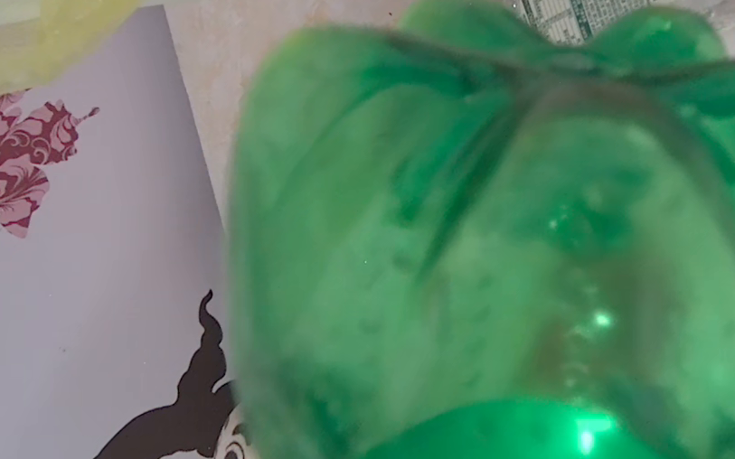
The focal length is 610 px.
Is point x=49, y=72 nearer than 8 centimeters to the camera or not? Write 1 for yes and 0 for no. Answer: 0
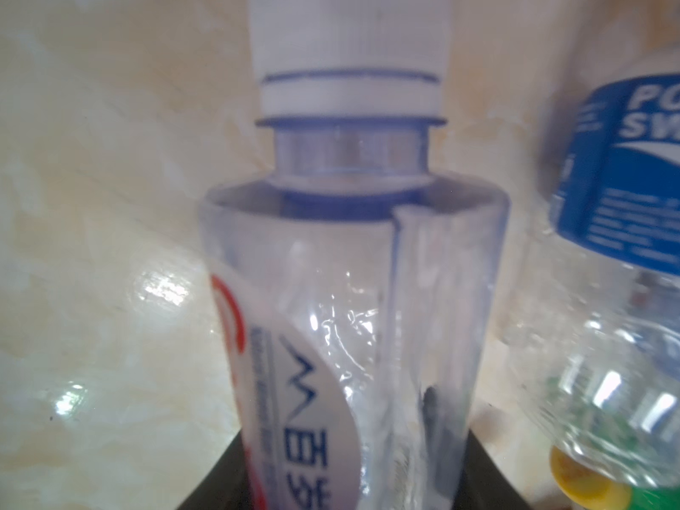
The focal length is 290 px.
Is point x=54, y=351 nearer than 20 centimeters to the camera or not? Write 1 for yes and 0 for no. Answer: 1
